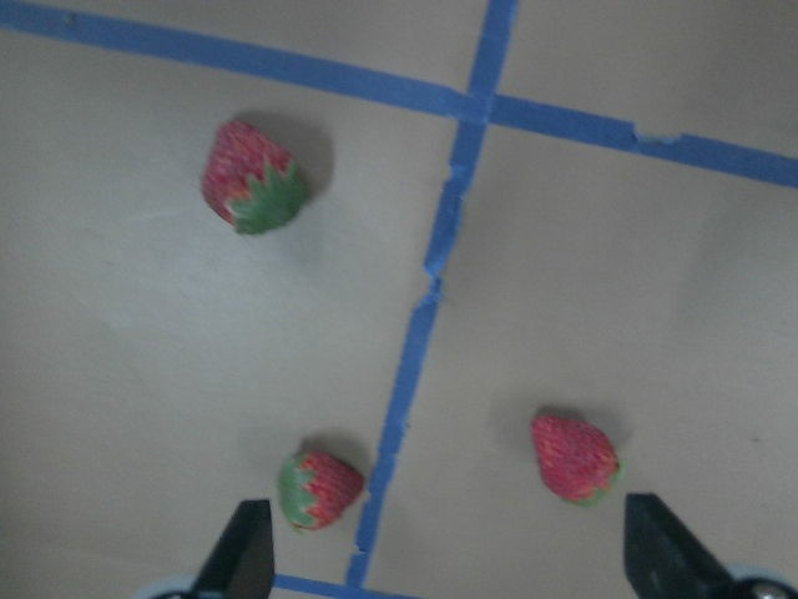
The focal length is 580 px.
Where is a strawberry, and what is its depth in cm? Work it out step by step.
Position in the image: (253, 186)
Opposite edges: (213, 146), (291, 218)
Span in pixels = sqrt((291 - 213)**2 + (218 - 146)**2) = 106 px
True span ~ 3.3 cm
Depth = focal length * true span / span in pixels = 580 * 3.3 / 106 = 18.1 cm
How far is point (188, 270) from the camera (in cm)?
22.0
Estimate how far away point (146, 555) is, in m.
0.280
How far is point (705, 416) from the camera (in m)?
0.238
